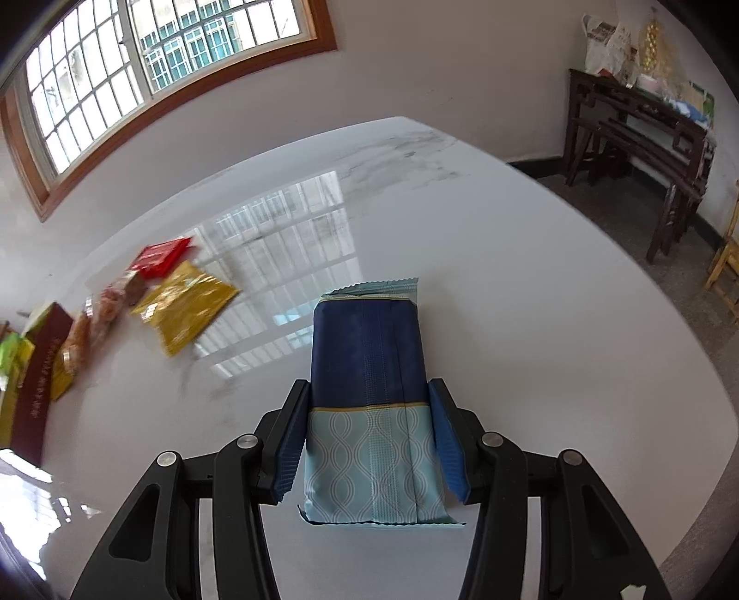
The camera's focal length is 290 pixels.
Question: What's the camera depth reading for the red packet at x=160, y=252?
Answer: about 0.262 metres

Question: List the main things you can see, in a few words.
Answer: Table, wrapped packets, box, gripper fingers, window, dark wooden furniture, bag

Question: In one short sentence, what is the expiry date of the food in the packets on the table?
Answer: The photo doesn't show an expiry date, so I can't tell.

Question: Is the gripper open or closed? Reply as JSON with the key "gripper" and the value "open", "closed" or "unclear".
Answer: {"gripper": "open"}

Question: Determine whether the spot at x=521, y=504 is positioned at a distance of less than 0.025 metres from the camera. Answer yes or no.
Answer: no

